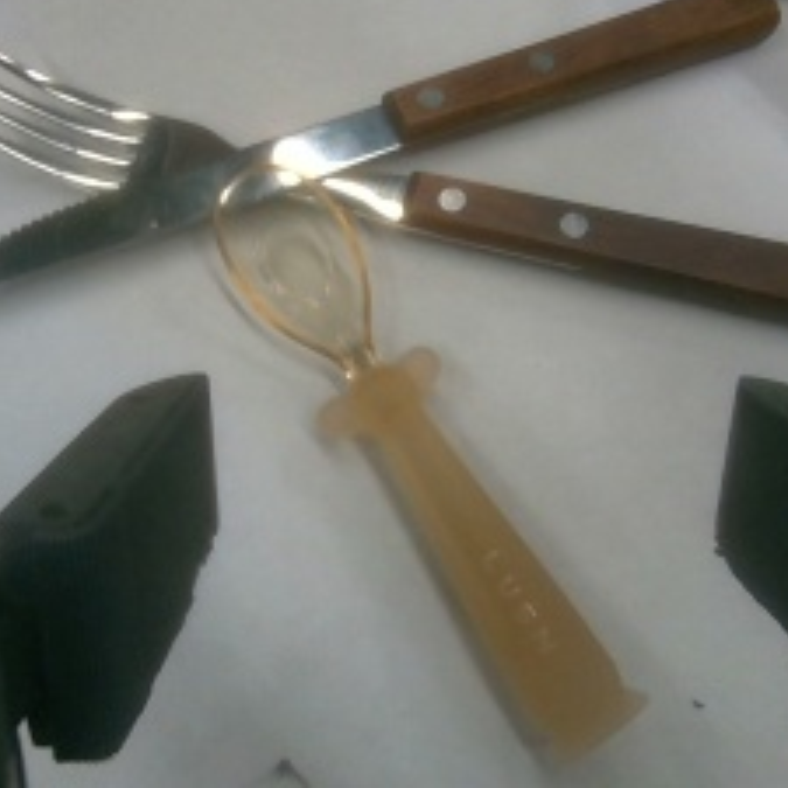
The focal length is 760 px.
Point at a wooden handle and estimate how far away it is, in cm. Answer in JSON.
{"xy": [723, 19], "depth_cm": 17.9}
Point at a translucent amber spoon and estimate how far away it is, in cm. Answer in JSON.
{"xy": [288, 236], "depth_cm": 17.2}
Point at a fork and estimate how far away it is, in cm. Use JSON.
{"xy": [57, 127], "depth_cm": 18.3}
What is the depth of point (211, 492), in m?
0.10
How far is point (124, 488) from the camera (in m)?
0.07
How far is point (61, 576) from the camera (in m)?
0.06
